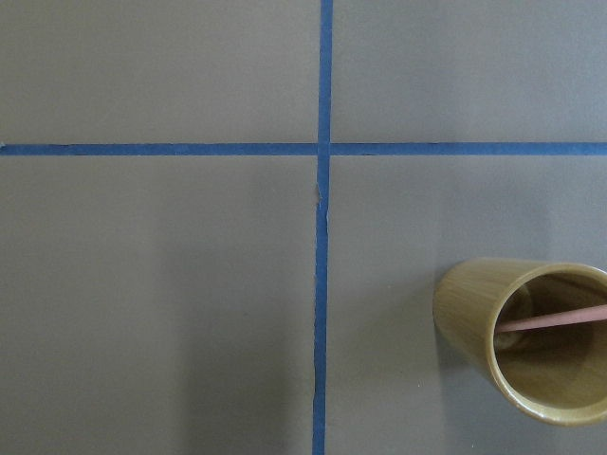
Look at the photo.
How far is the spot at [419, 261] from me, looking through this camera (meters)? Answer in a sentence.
In camera coordinates, the spot at [419, 261] has a depth of 0.359 m.
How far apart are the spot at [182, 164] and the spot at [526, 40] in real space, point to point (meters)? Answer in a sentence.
The 3D distance between the spot at [182, 164] and the spot at [526, 40] comes to 0.304 m.
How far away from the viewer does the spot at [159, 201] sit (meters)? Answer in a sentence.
The depth of the spot at [159, 201] is 0.376 m.
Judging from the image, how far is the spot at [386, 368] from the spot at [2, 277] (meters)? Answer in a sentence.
The actual distance between the spot at [386, 368] and the spot at [2, 277] is close to 0.341 m.
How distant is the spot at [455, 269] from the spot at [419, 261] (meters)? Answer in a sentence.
The actual distance between the spot at [419, 261] and the spot at [455, 269] is close to 0.029 m.
